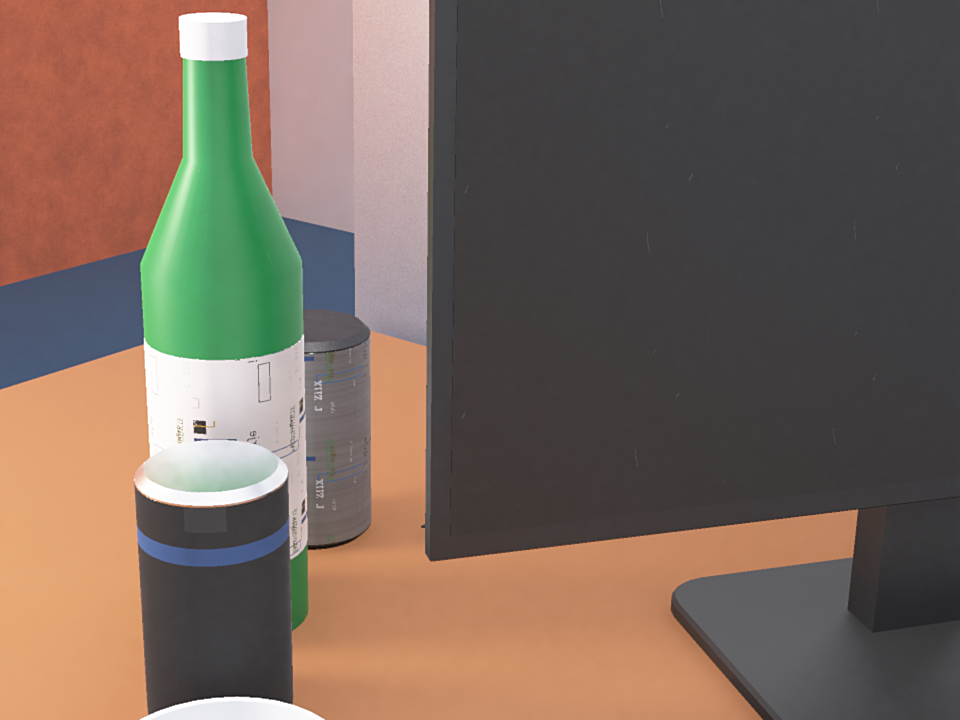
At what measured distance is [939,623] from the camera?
806 millimetres

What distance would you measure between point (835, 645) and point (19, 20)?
328.1 centimetres

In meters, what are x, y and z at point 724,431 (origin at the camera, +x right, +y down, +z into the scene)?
(0.110, 0.032, 0.719)

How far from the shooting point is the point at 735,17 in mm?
656

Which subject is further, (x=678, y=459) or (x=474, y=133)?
(x=678, y=459)

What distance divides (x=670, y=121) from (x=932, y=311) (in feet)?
0.539

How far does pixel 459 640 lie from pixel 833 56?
0.336 m

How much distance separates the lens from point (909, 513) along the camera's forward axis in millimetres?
778

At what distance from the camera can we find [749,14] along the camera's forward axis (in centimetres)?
65.7

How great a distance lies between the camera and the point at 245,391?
748mm

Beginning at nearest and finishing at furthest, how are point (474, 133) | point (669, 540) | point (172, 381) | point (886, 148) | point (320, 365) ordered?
1. point (474, 133)
2. point (886, 148)
3. point (172, 381)
4. point (320, 365)
5. point (669, 540)

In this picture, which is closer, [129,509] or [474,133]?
[474,133]

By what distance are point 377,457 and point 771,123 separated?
1.387ft

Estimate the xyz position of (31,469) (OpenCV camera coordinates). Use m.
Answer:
(-0.277, 0.068, 0.991)

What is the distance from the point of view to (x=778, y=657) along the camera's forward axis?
2.530 ft

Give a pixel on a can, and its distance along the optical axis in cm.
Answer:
[214,573], 67.7 cm

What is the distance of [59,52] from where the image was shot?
3.791 m

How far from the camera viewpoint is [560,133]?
64.9cm
